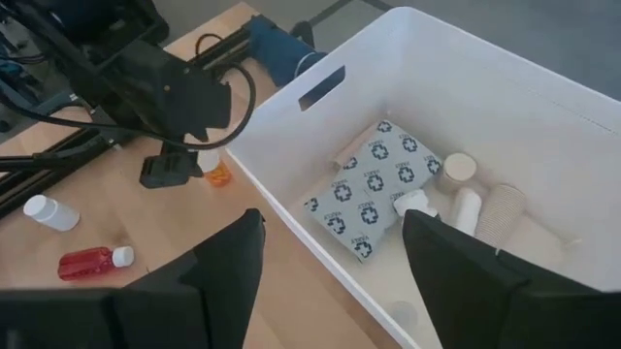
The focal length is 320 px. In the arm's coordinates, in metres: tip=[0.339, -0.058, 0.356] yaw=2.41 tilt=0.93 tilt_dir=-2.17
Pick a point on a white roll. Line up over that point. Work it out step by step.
White roll: at (467, 205)
Going straight down, the gripper lands at: (364, 333)
Offset right in the image ≈ 0.153 m
Offset up in the image ≈ 0.151 m
Image right, in the arm's axes = (cos(yaw), sin(yaw)) = (cos(2.41), sin(2.41)) = (-0.744, 0.668)
Image up, in the arm's axes = (-sin(yaw), cos(yaw)) = (-0.668, -0.744)
Move = offset right * image right + offset up * image up = 0.153 * (-0.744, 0.668) + 0.151 * (-0.668, -0.744) = (-0.215, -0.010) m
New position = tip + move = (0.339, -0.058) + (-0.215, -0.010) = (0.124, -0.068) m
Length of the move = sqrt((-0.215)^2 + (-0.010)^2) = 0.215 m
Already lined up (within 0.02 m)? 0.215 >= 0.02, so no
